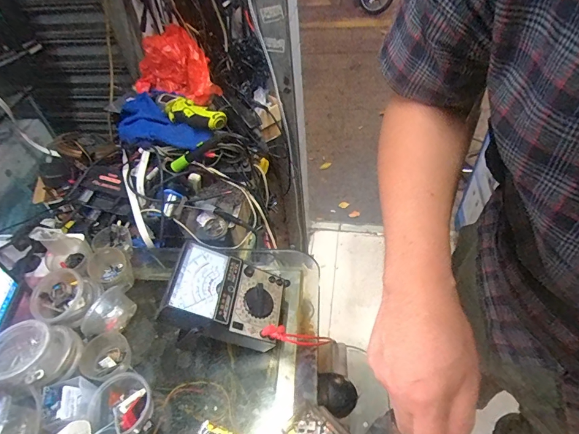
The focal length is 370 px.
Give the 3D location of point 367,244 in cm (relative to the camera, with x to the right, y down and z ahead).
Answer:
(37.5, 13.2, 176.9)

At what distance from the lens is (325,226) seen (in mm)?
1904

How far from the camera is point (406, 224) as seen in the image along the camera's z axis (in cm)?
35.0

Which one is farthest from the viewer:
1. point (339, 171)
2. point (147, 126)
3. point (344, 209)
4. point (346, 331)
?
point (339, 171)

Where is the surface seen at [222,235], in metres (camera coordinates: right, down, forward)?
(-0.141, 0.038, 0.768)

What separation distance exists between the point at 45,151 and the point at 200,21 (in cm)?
60.2

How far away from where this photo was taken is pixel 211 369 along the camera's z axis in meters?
0.543

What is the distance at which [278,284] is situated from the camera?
575mm

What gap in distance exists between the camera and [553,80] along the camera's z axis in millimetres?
231

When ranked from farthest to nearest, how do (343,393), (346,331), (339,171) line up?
1. (339,171)
2. (346,331)
3. (343,393)

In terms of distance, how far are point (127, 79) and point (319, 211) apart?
4.083ft

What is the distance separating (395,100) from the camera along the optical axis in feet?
1.396

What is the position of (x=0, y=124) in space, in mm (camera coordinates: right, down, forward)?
(-773, -247, 982)

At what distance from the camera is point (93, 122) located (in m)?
1.364

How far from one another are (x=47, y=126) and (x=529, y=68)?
1.356m

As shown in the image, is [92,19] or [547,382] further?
[92,19]

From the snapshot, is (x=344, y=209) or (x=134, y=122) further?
(x=344, y=209)

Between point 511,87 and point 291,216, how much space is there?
1.254 m

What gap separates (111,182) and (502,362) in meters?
0.779

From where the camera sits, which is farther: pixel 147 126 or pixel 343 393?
pixel 147 126

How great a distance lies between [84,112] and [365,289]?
1294 millimetres

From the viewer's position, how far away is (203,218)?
0.810 meters

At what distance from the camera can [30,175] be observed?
1032 mm
